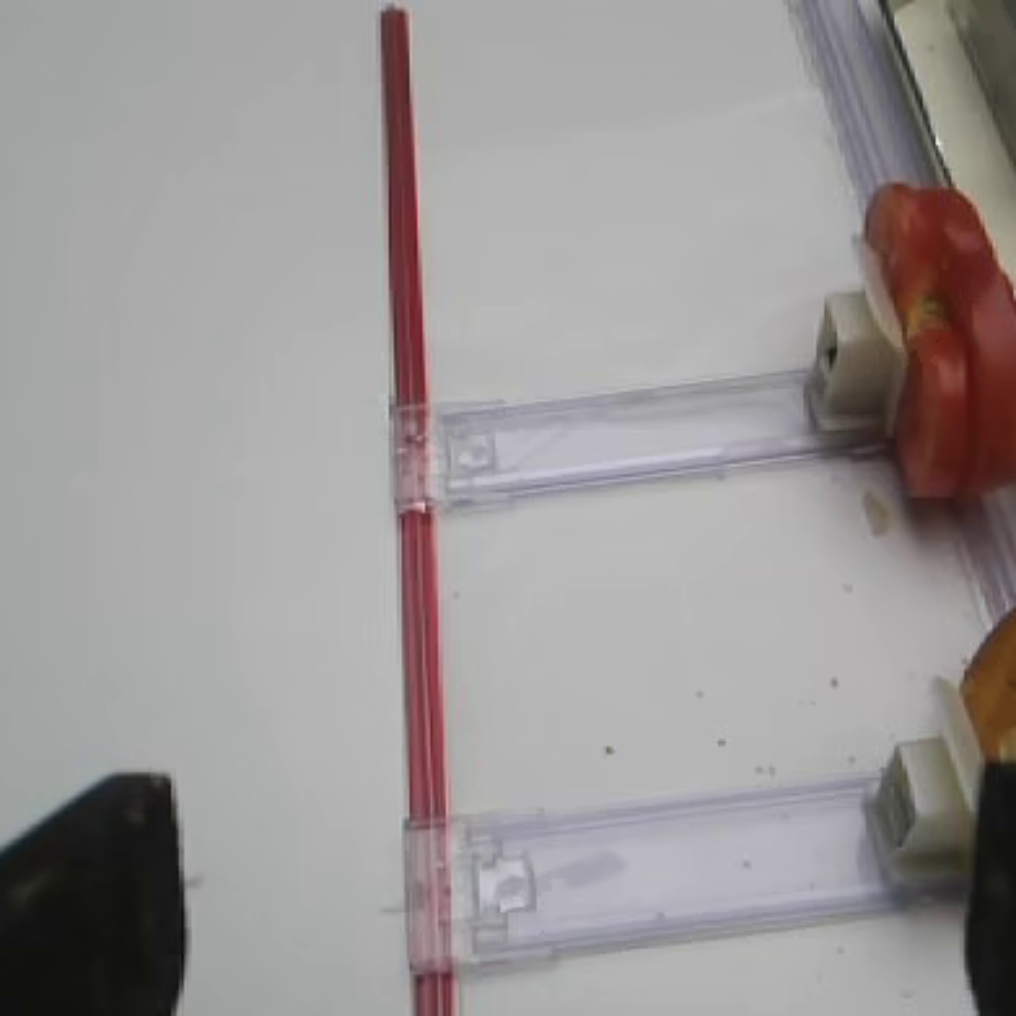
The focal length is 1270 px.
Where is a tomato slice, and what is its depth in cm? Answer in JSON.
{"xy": [931, 434], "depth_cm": 33.8}
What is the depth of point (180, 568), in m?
0.388
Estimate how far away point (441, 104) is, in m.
0.489
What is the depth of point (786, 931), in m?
0.320
